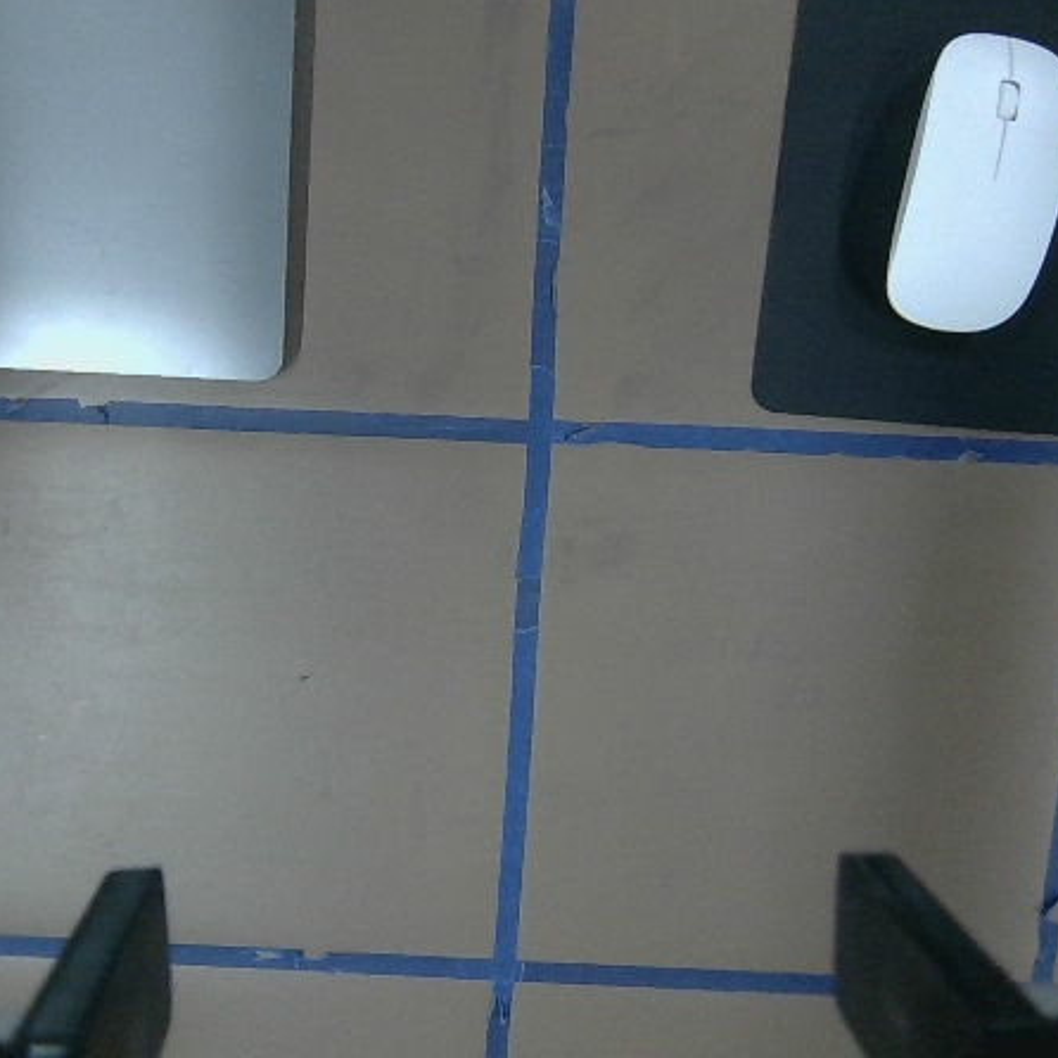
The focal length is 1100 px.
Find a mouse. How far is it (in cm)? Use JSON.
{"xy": [983, 181], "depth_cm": 41.5}
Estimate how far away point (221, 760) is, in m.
0.48
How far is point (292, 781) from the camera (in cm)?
47.9
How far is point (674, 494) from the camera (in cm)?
45.8
